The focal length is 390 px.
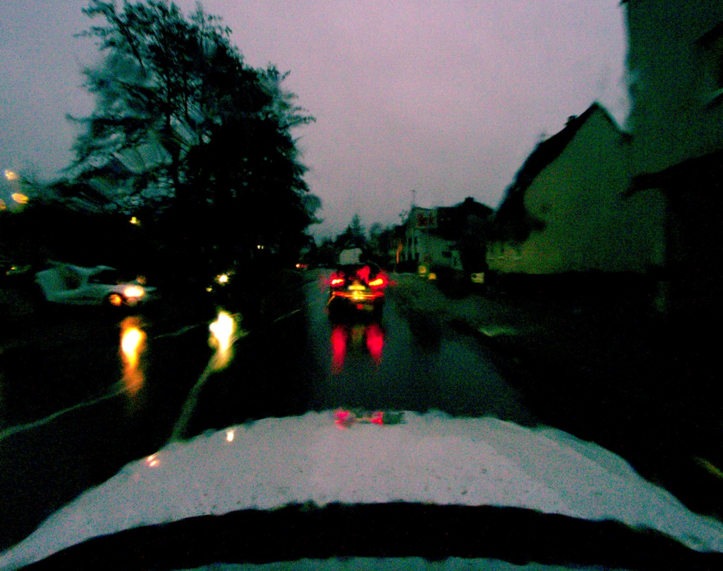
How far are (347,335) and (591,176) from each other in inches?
588

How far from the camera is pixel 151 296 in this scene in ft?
45.6

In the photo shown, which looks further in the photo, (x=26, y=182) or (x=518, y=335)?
(x=26, y=182)

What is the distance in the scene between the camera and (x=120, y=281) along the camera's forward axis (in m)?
13.5

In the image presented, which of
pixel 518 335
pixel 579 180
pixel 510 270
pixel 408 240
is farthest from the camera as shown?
pixel 408 240

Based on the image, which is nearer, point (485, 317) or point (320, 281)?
point (485, 317)

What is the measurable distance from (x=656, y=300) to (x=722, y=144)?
339 centimetres

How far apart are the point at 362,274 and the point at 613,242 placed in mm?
14143

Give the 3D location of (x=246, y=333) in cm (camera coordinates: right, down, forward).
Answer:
(-268, 110, 937)

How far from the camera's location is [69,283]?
44.1ft

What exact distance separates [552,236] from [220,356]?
55.5 ft

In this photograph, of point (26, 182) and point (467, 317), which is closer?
point (467, 317)

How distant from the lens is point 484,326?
8.53m

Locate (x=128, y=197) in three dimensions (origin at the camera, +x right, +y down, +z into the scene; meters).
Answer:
(-12.25, -4.60, 20.69)

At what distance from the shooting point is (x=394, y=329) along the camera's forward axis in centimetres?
911

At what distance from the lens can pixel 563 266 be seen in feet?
61.7

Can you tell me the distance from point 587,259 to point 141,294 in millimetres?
19421

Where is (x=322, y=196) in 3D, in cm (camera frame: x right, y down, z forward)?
(-275, -629, 2778)

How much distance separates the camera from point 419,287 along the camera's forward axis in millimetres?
23506

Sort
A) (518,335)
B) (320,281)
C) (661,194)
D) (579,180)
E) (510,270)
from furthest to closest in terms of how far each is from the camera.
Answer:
(510,270) > (579,180) > (320,281) > (661,194) > (518,335)

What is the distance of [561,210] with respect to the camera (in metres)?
18.6

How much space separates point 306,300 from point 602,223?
15.5 metres

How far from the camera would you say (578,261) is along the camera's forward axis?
18892 millimetres
